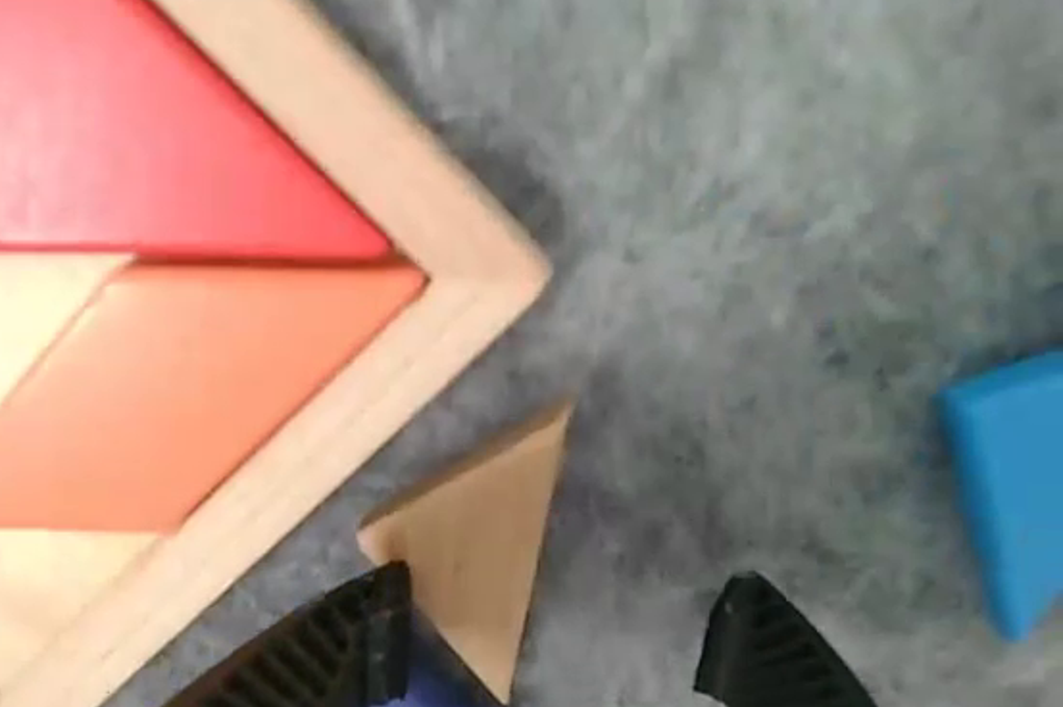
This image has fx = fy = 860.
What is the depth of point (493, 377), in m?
0.110
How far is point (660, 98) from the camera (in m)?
0.094
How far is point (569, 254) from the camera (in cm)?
10.2
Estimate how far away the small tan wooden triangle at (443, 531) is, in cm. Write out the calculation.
True size ≈ 2.3 cm
Opposite edges: (370, 516), (539, 552)
Size in pixels = √((539 - 370)² + (552 - 516)²) = 173 px
Depth = focal length · true size / size in pixels = 860 · 2.3 / 173 = 11.4 cm
